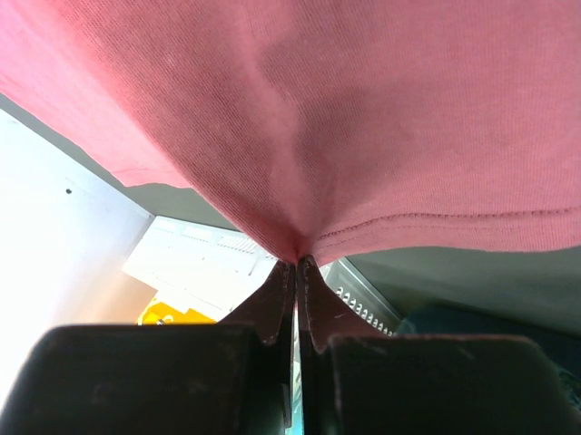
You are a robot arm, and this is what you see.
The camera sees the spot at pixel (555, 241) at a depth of 14 cm.
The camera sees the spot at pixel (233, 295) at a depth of 32 cm.
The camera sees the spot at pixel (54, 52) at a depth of 20 cm.
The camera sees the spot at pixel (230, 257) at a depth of 36 cm.
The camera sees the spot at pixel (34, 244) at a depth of 42 cm.
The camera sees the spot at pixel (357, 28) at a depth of 11 cm.
